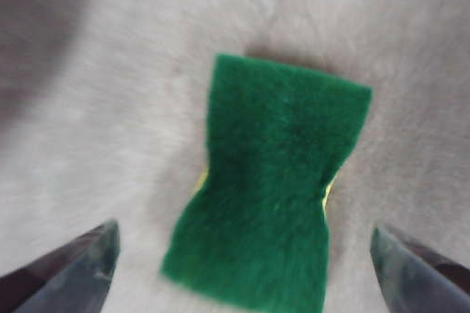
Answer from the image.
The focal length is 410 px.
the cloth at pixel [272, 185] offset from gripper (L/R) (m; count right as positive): +0.01
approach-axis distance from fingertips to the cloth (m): 0.04
